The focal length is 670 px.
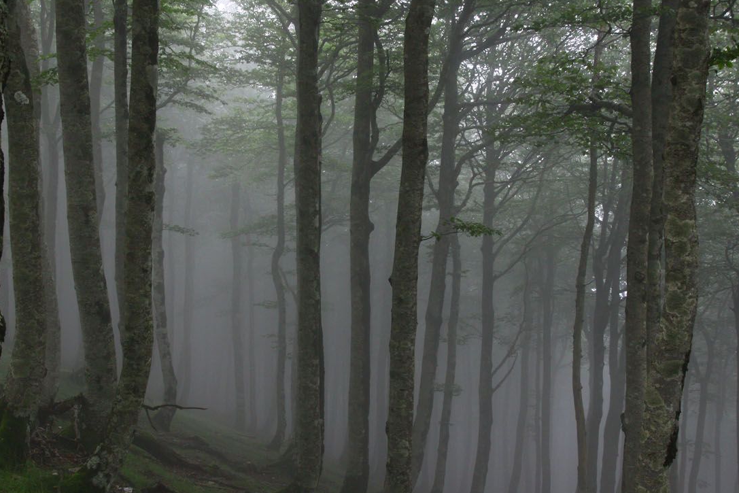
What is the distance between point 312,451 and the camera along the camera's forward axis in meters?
11.6

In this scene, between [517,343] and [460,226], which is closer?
[460,226]

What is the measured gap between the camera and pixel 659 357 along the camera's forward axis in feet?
25.3

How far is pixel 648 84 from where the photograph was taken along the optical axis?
40.8ft

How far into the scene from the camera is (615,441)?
2569 cm

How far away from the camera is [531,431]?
4809 cm

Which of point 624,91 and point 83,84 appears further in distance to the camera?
point 624,91

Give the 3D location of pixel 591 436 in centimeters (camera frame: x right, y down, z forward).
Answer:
(909, 781, 2691)

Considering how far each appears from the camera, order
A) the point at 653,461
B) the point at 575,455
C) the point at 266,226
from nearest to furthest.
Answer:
the point at 653,461
the point at 266,226
the point at 575,455

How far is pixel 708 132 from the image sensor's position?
16.6 meters

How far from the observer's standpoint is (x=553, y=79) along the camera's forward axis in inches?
530

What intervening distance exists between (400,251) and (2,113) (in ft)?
21.9

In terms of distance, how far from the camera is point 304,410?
12.1 m

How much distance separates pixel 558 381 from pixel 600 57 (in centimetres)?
5401

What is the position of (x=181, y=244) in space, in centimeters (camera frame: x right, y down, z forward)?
(-1927, -14, 6904)

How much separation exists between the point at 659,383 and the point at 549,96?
15652mm

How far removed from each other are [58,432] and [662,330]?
9.52 meters

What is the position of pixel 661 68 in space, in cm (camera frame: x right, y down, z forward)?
(543, -330, 1258)

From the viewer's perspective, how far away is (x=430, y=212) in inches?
1812

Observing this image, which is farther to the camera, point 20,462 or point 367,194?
point 367,194

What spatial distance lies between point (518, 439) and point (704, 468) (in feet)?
110

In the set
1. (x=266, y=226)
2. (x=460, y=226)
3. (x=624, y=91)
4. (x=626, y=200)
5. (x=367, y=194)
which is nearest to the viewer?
(x=460, y=226)

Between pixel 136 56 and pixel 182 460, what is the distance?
9.21 m
